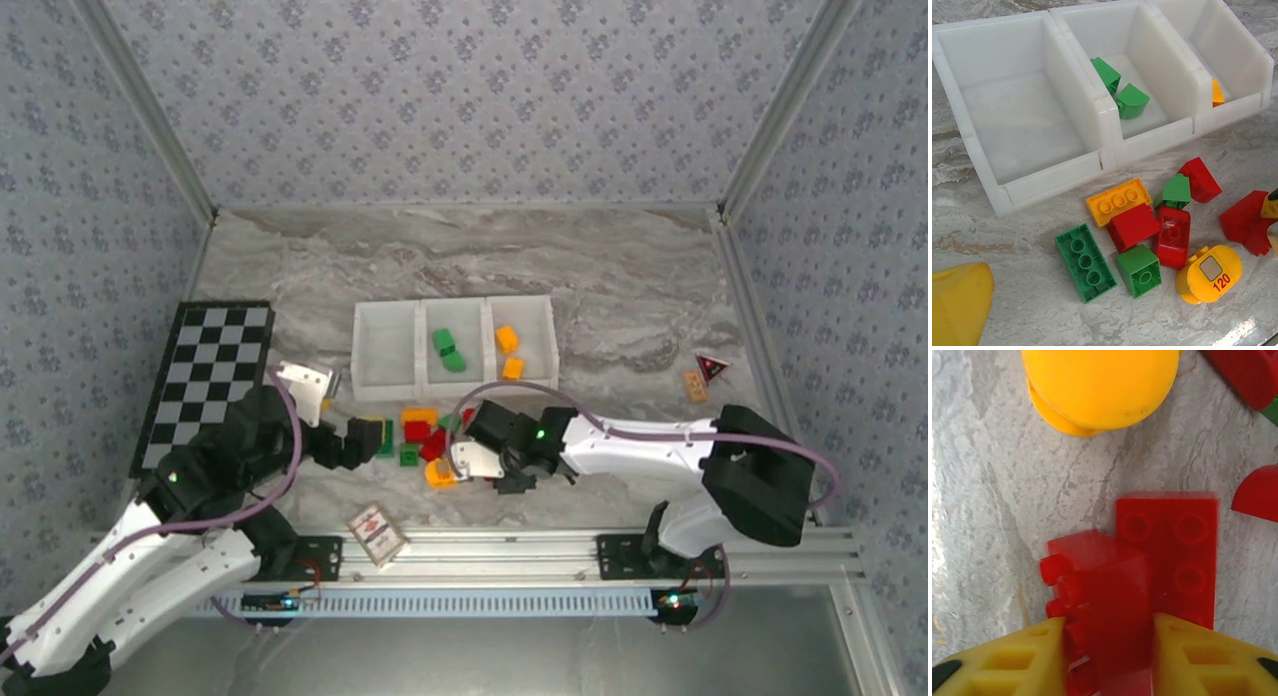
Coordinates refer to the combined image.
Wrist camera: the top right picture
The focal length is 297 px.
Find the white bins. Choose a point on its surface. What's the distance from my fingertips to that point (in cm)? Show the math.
Where the fingertips would meet: pixel (1138, 278), depth: about 9.3 cm
White bins: pixel (1048, 181), depth: about 27.0 cm
Ahead = object depth - fingertip depth = 27.0 - 9.3 = 17.7 cm
Right of the fingertips: about -8.0 cm
Down from the fingertips: about -2.3 cm
Straight-line distance = sqrt(ahead^2 + right^2 + down^2) = sqrt(17.7^2 + (-8.0)^2 + (-2.3)^2) = 19.6 cm
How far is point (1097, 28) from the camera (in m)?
0.353
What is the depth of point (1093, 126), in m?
0.291
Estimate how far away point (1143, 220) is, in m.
0.285
